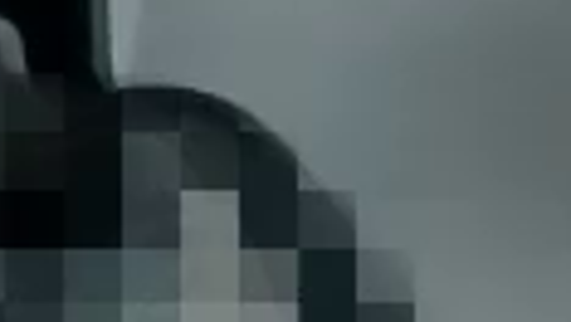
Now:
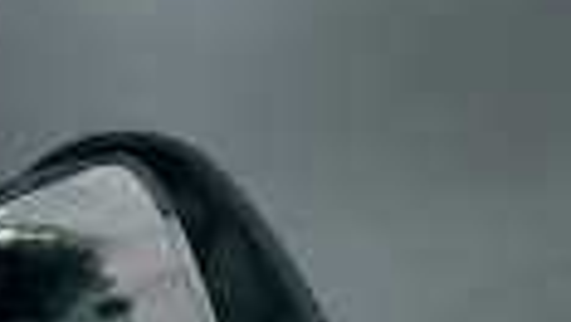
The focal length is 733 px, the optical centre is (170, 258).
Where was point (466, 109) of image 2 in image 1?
out of view
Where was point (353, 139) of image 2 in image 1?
[480, 170]
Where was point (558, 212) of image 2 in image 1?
out of view
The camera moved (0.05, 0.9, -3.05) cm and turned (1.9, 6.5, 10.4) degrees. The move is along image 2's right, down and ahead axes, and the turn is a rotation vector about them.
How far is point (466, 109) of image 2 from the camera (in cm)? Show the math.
Match in image 1: out of view, so can't triangulate
Depth by eye ~ 31.8 cm
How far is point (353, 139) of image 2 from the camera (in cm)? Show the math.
Match in image 1: (480, 170)
Lens distortion: too large to triangulate
Depth by eye ~ 28.7 cm
